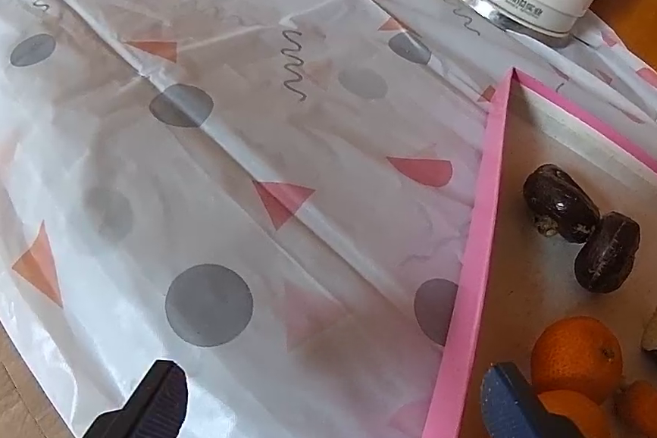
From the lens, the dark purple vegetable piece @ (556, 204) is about 0.204 m away.
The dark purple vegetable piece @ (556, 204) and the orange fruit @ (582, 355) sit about 0.082 m from each other.
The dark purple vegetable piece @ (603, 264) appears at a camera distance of 0.192 m.
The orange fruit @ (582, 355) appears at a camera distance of 0.150 m.
